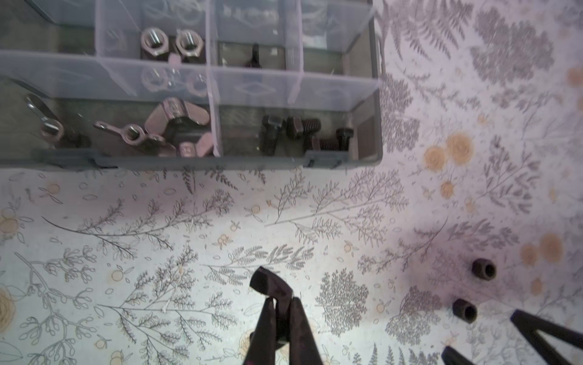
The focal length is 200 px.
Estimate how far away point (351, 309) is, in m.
0.219
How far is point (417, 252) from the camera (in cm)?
23.8
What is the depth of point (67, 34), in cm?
18.9
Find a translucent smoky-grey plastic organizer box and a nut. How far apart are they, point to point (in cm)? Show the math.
Translucent smoky-grey plastic organizer box: pixel (71, 57), depth ≈ 13.6 cm
Nut: pixel (155, 38), depth ≈ 19.2 cm
Offset across the image ≈ 5.4 cm
Depth offset = 19.2 − 13.6 = 5.6 cm
Straight-line distance = √(offset across the image² + depth offset²) = √(5.4² + 5.6²) = 7.8 cm
